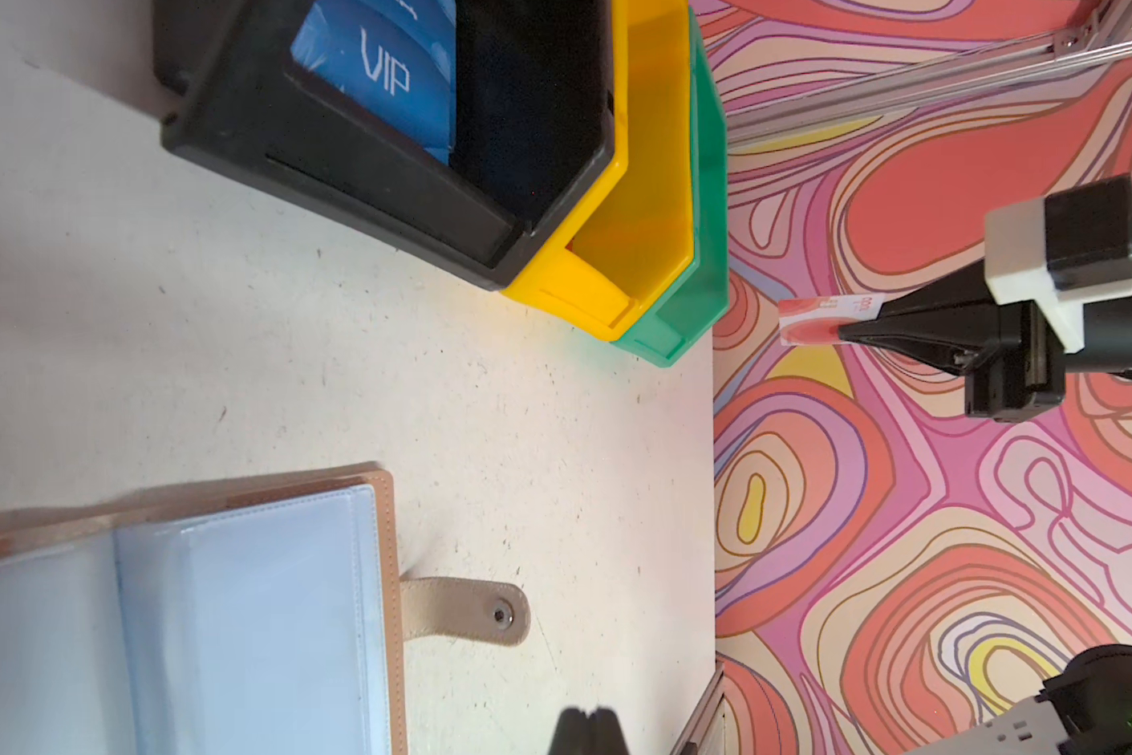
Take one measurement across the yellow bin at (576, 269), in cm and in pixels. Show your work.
Real size: about 18.4 cm
Edges: (580, 328), (687, 6)
Size in pixels = sqrt((687 - 580)^2 + (328 - 6)^2) = 339 px
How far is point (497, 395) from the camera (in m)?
0.267
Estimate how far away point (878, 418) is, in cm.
71.5
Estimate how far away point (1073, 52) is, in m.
0.626
